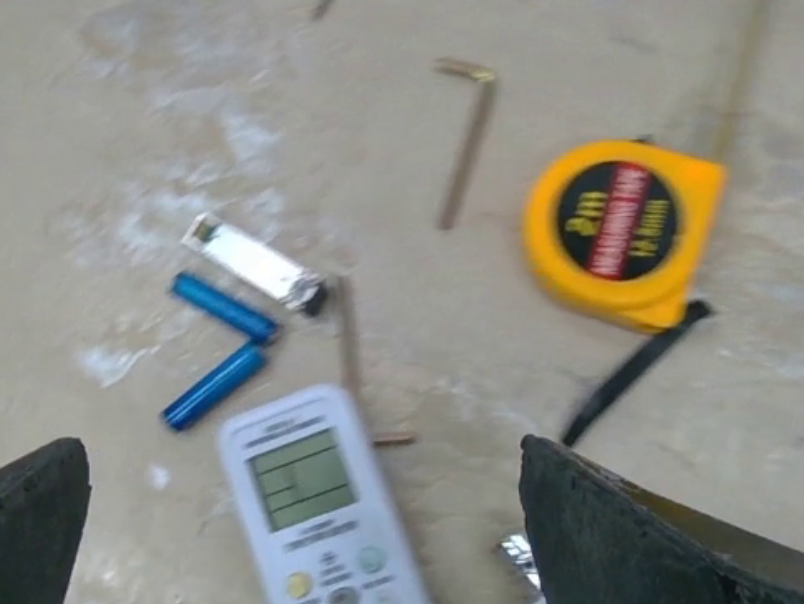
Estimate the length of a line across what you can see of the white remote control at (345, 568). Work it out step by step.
Real span ~ 4.8 cm
Endpoints: (267, 597), (408, 546)
Span in the image = sqrt((408 - 267)**2 + (597 - 546)**2) = 150 px
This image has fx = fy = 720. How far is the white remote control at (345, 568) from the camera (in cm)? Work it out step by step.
Depth = focal length * real span / span in the image = 720 * 4.8 / 150 = 23.0 cm
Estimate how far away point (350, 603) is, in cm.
22.7
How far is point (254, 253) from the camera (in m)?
0.26
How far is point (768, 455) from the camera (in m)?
0.23
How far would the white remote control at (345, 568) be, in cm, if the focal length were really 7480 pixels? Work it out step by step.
Depth = focal length * real span / span in the image = 7480 * 4.8 / 150 = 239.4 cm
